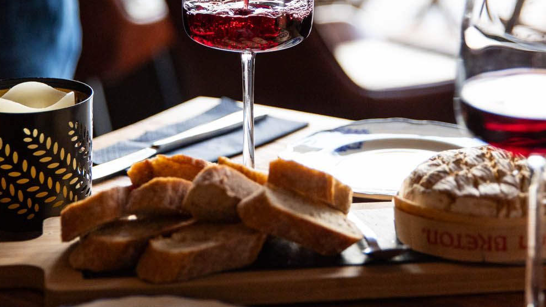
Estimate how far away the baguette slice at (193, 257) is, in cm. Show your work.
Edges: (137, 263), (265, 236)
Physical span ≈ 9.5 cm
Span in pixels = √((265 − 137)² + (263 − 236)²) = 131 px
Focal length ≈ 1080 px
Distance from the camera = focal length × physical span ÷ span in pixels = 1080 × 9.5 ÷ 131 = 78.3 cm
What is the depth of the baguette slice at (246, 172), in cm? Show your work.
Edges: (217, 160), (267, 180)
Physical span ≈ 4.3 cm
Span in pixels = √((267 − 217)² + (180 − 160)²) = 54 px
Distance from the camera = focal length × physical span ÷ span in pixels = 1080 × 4.3 ÷ 54 = 86.0 cm
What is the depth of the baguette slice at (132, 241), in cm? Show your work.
Edges: (74, 268), (191, 219)
Physical span ≈ 9.3 cm
Span in pixels = √((191 − 74)² + (268 − 219)²) = 127 px
Distance from the camera = focal length × physical span ÷ span in pixels = 1080 × 9.3 ÷ 127 = 79.1 cm
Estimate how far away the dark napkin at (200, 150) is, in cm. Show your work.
Edges: (94, 161), (305, 124)
Physical span ≈ 23.1 cm
Span in pixels = √((305 − 94)² + (161 − 124)²) = 214 px
Distance from the camera = focal length × physical span ÷ span in pixels = 1080 × 23.1 ÷ 214 = 116.6 cm
